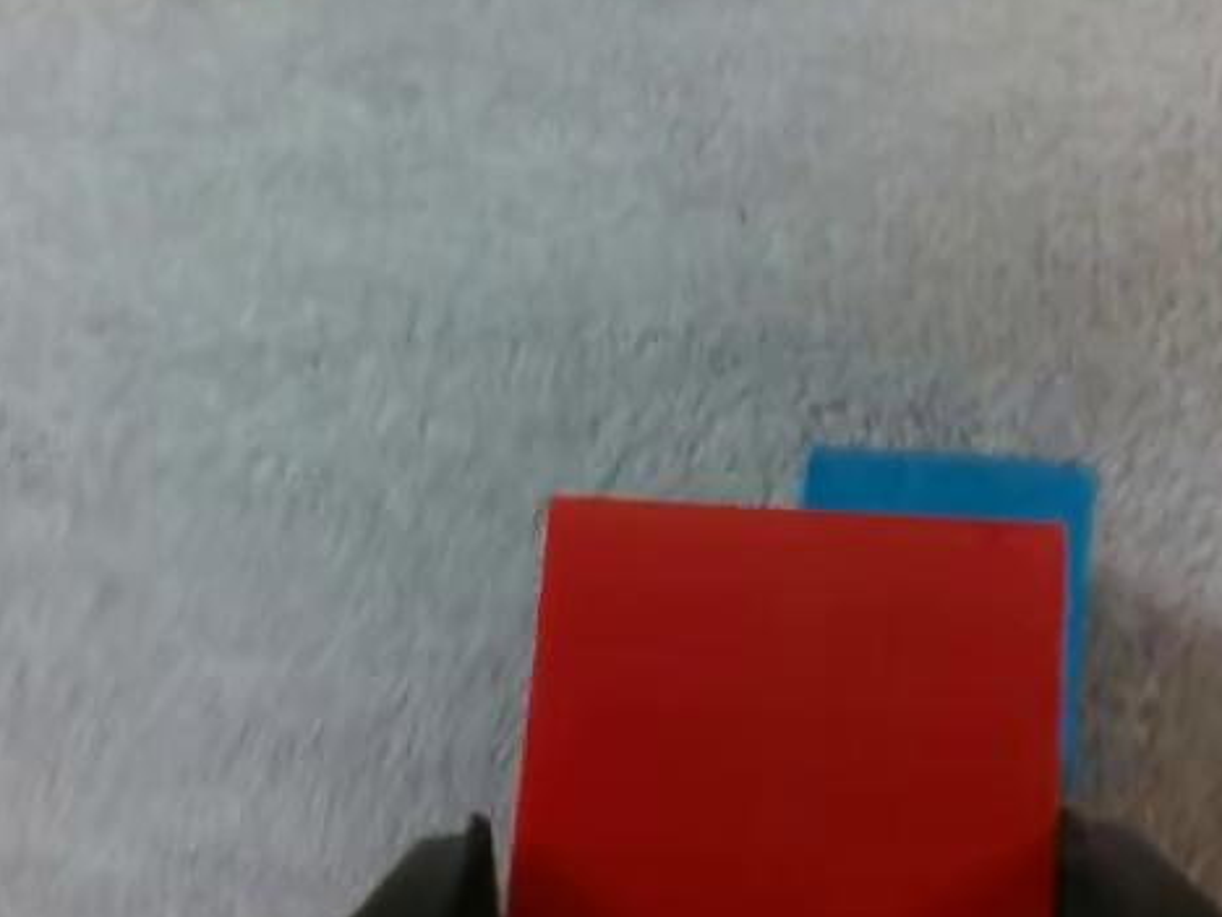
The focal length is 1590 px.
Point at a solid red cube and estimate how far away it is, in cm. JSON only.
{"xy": [789, 792], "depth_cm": 11.8}
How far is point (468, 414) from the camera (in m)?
0.280
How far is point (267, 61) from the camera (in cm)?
31.7
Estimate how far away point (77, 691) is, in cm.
27.7
